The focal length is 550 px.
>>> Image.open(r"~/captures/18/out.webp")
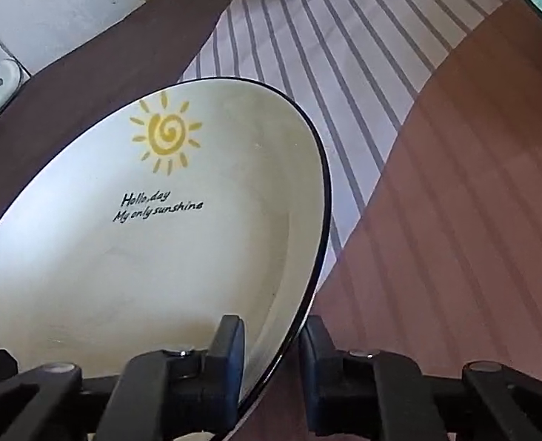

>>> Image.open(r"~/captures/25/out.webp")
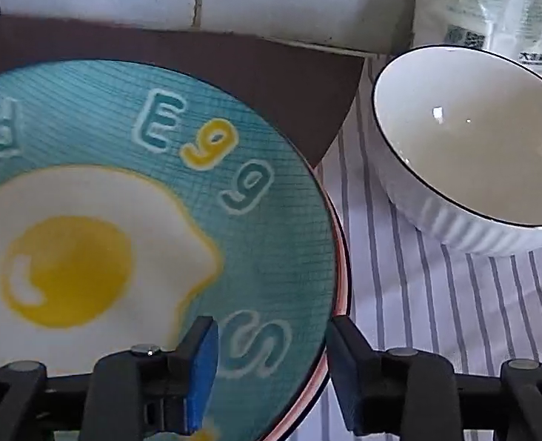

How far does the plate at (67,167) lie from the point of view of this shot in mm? 235 mm
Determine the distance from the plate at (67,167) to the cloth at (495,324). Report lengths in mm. 211 mm
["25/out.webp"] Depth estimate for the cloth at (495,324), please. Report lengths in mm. 240 mm
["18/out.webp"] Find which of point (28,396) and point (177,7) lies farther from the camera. point (177,7)
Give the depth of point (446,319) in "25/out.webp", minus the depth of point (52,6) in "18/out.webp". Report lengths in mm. -230 mm
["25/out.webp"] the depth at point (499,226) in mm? 204 mm
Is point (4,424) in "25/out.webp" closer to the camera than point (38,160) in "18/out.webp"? yes
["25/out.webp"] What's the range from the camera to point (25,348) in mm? 187 mm
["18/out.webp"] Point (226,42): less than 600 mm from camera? yes
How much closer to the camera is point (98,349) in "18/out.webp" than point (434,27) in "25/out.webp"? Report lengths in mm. 109 mm
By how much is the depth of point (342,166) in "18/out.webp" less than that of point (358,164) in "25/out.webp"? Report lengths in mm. 78 mm
